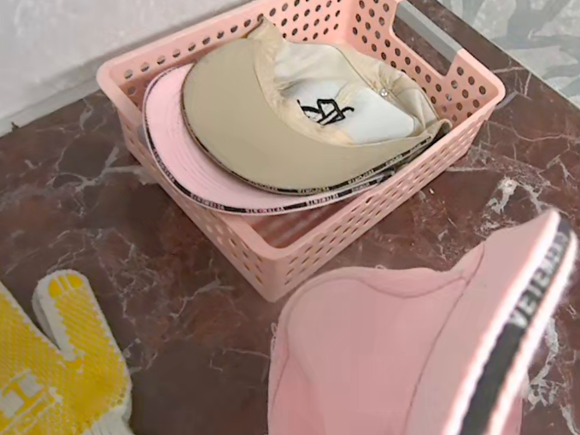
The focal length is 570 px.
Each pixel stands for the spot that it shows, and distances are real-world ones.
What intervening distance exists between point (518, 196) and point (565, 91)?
0.258 meters

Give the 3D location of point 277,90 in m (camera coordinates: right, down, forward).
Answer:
(-0.006, -0.104, 0.520)

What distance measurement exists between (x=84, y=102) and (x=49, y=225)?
0.420 feet

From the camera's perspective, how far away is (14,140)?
1.766 feet

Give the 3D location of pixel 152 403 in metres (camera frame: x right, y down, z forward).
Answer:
(-0.090, 0.121, 0.421)

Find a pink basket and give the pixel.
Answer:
(333,240)

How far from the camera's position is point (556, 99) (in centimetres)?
65.4

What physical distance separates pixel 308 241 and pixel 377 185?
7.5 cm

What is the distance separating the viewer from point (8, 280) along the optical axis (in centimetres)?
46.6

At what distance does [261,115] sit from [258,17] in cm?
13.1

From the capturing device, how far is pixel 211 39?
1.745ft

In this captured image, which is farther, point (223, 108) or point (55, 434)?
point (223, 108)

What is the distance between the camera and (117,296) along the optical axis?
1.525 ft

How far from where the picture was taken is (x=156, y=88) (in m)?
0.435

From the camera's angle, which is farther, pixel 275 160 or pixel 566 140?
pixel 566 140

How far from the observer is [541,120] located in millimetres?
629

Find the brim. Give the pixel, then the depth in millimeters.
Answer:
[450,432], 73 millimeters

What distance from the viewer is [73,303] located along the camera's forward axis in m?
0.445

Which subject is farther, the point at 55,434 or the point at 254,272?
the point at 254,272
